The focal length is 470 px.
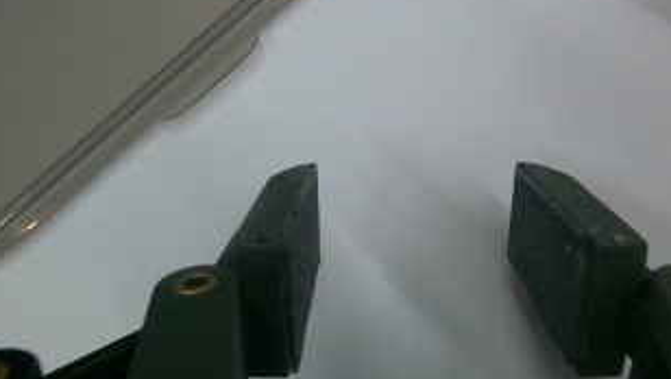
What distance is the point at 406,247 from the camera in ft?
0.400

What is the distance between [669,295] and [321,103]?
0.350 ft

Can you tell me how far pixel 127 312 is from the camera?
0.142m

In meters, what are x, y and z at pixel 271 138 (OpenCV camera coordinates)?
(-0.019, -0.016, 0.147)

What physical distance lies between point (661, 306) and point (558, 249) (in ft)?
0.060

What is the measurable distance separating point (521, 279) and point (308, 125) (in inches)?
2.97

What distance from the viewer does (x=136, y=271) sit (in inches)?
5.75

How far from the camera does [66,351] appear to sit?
14.4cm

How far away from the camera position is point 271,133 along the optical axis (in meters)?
0.148

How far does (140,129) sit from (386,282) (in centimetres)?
10.0

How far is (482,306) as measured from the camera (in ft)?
0.364

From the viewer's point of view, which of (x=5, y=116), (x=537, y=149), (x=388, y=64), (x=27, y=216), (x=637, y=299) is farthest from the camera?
(x=5, y=116)

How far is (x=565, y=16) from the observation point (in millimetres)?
129

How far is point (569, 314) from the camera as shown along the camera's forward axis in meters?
0.074

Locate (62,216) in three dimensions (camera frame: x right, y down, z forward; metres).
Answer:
(-0.089, 0.009, 0.162)

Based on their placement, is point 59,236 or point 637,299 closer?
point 637,299

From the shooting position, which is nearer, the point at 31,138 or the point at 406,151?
the point at 406,151

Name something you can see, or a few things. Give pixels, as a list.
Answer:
- clear lid (81, 55)
